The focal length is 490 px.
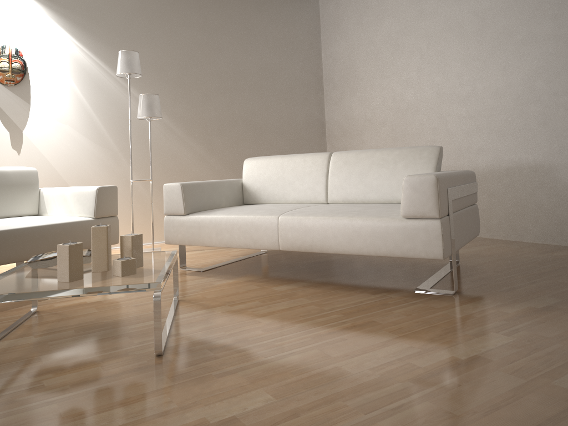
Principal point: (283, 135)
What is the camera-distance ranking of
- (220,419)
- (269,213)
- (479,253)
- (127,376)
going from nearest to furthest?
(220,419), (127,376), (269,213), (479,253)

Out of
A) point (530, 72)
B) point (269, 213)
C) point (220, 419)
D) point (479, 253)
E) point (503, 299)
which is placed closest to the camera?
point (220, 419)

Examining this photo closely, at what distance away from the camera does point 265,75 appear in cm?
537

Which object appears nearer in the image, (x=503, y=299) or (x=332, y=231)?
(x=503, y=299)

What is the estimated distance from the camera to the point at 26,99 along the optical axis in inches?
160

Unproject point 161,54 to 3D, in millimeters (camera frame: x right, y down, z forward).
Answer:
(-1198, -792, 4736)

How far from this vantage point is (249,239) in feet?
9.08

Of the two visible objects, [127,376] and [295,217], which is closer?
[127,376]

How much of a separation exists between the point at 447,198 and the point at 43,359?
1820 millimetres

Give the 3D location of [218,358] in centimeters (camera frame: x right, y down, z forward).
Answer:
(-22, 76, 165)

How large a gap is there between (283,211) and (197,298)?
68cm

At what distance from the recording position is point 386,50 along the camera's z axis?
494 cm

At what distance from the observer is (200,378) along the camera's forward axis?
1.50 m

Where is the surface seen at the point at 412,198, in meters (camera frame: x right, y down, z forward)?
(0.60, 0.30, 2.28)

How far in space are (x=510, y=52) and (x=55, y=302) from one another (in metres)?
3.57

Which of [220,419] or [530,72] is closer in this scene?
[220,419]

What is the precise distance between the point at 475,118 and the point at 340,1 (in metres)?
2.24

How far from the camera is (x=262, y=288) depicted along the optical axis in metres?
2.62

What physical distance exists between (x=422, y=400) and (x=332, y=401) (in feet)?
0.79

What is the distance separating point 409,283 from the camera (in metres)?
2.58

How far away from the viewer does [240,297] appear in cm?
245

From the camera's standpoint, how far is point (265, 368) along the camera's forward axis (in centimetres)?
155

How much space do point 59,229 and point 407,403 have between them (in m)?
2.32
